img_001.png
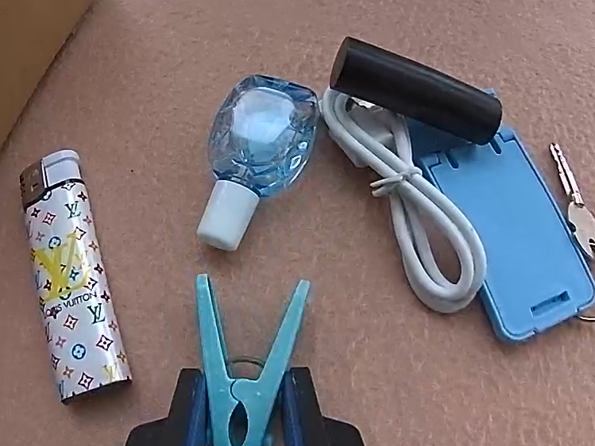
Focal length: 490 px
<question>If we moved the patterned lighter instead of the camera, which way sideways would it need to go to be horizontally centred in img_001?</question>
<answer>Right</answer>
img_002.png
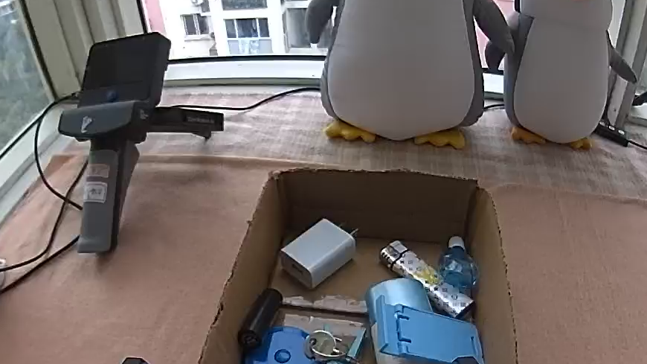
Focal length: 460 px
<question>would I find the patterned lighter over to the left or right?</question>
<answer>Right</answer>
